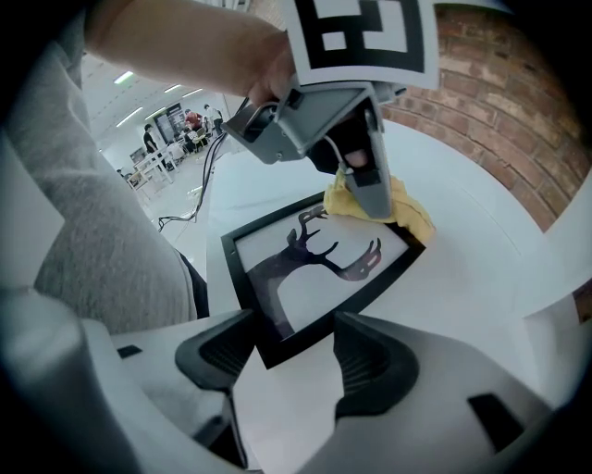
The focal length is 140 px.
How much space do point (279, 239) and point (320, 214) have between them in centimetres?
6.5

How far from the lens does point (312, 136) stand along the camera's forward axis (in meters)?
0.07

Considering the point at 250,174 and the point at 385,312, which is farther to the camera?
the point at 250,174

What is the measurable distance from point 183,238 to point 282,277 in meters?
1.64

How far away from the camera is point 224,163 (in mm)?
369

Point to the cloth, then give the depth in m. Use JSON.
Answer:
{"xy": [413, 218], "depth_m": 0.128}

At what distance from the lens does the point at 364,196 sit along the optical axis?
0.11m

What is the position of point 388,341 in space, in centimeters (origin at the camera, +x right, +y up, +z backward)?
(4.1, -4.3, -4.7)

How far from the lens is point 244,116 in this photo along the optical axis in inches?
3.54

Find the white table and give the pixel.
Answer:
(481, 278)

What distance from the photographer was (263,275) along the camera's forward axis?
14.2 centimetres

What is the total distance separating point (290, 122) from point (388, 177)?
8.7 centimetres

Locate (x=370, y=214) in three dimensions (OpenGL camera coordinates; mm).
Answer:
(78, 29, -134)

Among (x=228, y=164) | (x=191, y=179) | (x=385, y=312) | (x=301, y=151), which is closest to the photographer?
(x=301, y=151)

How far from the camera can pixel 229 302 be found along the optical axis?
0.13 meters

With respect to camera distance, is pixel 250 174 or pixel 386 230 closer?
pixel 386 230

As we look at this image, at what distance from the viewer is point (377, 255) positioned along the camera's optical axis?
141mm

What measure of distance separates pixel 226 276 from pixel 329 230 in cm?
13.5

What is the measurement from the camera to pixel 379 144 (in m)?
0.07
